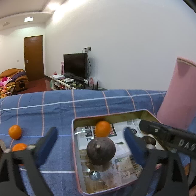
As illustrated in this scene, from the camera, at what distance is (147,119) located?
231 millimetres

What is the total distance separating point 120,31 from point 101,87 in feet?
3.04

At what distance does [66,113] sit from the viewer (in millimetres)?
229

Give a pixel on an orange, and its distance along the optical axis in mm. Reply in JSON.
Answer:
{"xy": [102, 128], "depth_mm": 185}

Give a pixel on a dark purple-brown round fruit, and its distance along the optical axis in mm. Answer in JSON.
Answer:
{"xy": [100, 150], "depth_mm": 124}

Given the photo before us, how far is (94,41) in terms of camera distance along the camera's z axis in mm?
1337

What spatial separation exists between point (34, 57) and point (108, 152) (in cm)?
450.5

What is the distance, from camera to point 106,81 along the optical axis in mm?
1396

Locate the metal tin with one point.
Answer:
(76, 150)

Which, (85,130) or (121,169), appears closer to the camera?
(121,169)

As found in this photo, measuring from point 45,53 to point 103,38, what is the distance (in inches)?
131.29

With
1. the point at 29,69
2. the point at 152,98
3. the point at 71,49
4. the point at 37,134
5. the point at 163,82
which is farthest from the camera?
the point at 29,69

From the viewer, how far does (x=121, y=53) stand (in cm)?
108.6

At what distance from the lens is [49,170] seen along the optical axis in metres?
0.11

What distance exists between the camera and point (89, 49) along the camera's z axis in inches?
57.58

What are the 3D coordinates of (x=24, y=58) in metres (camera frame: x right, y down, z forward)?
(-3.057, -1.781, 2.756)

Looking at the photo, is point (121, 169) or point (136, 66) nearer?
point (121, 169)

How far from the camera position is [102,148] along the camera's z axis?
12.6 cm

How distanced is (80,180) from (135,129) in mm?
184

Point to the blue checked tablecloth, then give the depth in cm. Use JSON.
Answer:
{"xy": [47, 108], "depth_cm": 22.2}

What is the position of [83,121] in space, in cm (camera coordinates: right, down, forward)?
(-3.1, 5.2, 19.8)
